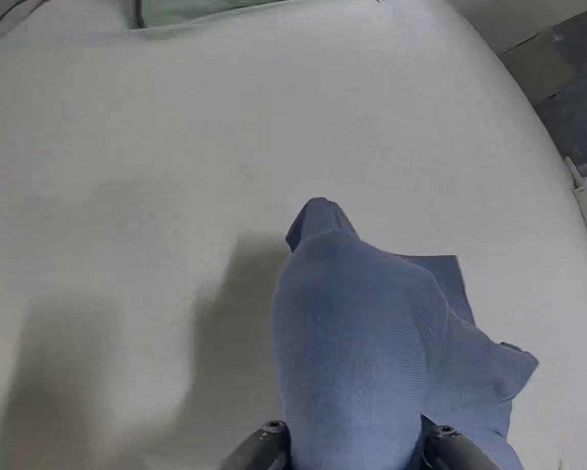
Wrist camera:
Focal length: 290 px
In terms of depth, which comes first from the camera: the point at <222, 205> or the point at <213, 453>?
The point at <213, 453>
Say the depth of the point at <535, 101>.
1.275 m
How much distance separates the camera from the point at <218, 106>?
0.164 m
Between the point at <217, 288> and the point at <331, 43>, which is further from where the shot was taken?
The point at <331, 43>
what depth is the point at <407, 115> at
0.255 m
